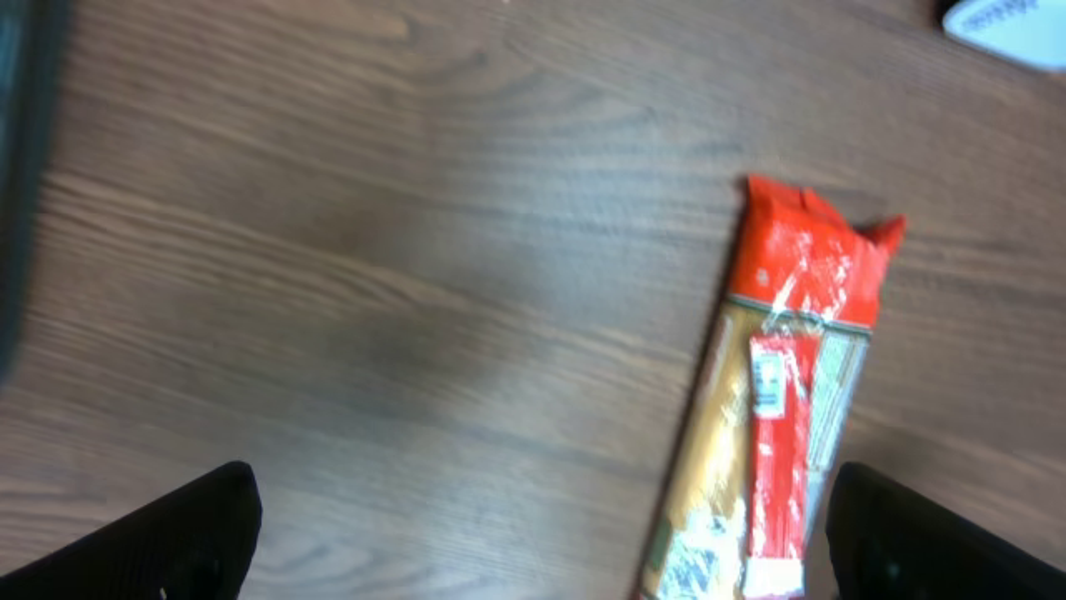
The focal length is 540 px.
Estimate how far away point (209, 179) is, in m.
0.27
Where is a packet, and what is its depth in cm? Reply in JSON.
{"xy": [811, 264], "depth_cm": 27.6}
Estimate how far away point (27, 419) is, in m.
0.28
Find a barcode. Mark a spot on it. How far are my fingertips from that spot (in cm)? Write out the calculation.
Where the fingertips would meet: at (529, 492), depth ≈ 9.5 cm
Barcode: at (768, 360), depth ≈ 27.9 cm
Ahead = object depth − fingertip depth = 27.9 − 9.5 = 18.4 cm
Right of the fingertips ≈ 12.2 cm
Down from the fingertips ≈ -0.3 cm
Total distance = √(ahead² + right² + down²) = √(18.4² + 12.2² + (-0.3)²) = 22.1 cm
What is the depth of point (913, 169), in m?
0.31
